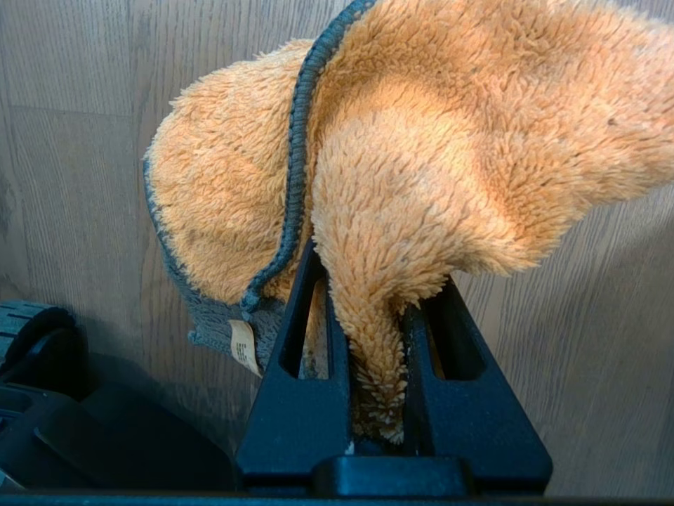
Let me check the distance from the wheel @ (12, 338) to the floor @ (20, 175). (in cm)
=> About 17.5 centimeters.
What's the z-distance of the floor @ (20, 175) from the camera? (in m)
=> About 0.468 meters.
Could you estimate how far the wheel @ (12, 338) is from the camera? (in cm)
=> About 40.9 centimeters.
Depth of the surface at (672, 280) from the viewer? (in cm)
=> About 47.3 centimeters.
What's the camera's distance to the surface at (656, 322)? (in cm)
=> About 48.7 centimeters.
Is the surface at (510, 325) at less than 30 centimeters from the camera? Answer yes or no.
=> No.
